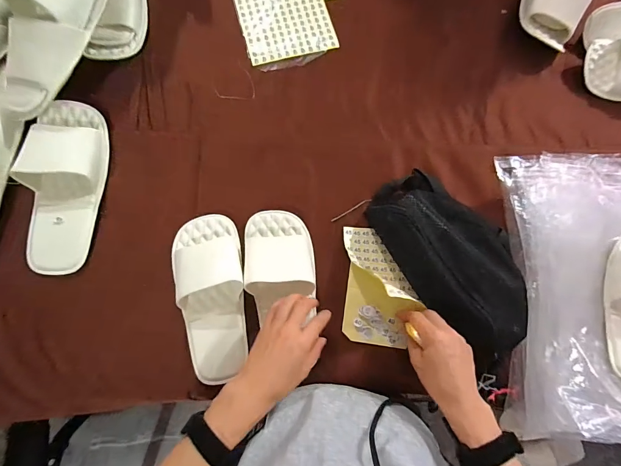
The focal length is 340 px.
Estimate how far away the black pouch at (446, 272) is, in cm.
51.3
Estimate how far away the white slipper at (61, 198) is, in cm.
52.4
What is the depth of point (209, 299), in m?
0.480
